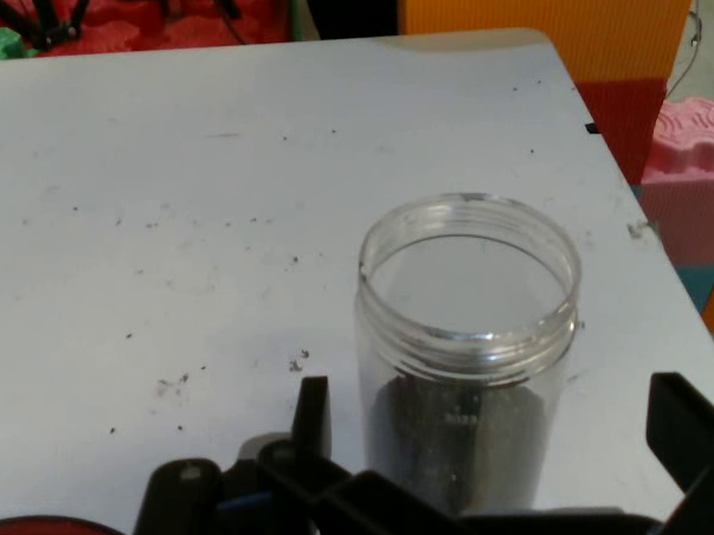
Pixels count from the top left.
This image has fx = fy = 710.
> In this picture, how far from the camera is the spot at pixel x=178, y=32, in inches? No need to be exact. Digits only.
34
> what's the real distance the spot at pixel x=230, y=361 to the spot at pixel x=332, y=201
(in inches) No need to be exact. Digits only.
6
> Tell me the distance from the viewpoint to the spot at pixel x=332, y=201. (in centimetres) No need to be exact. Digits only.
52
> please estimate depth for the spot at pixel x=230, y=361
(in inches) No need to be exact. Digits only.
16
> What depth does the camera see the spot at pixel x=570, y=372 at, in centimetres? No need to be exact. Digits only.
39
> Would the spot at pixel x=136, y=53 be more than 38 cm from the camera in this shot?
yes
